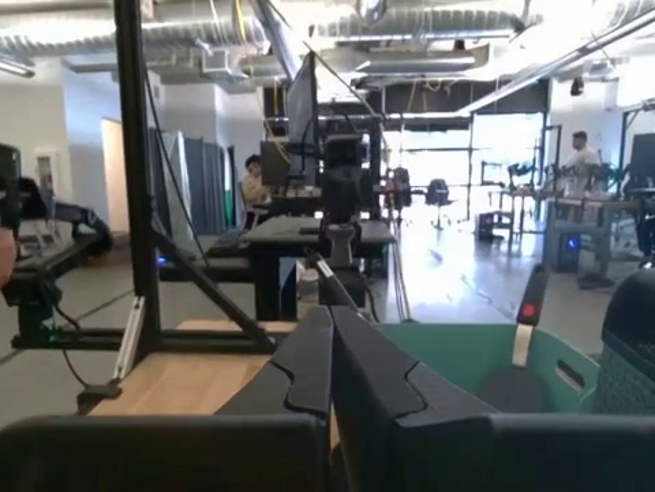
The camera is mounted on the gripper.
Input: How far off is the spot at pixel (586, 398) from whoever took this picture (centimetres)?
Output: 45.7
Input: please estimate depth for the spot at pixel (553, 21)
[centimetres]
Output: 396.8
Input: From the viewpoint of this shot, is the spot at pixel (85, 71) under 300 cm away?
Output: No.
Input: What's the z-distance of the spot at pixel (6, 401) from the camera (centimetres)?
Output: 208.9
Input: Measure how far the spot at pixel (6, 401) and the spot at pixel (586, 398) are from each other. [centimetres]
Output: 257.1
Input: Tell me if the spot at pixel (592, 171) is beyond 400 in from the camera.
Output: No.
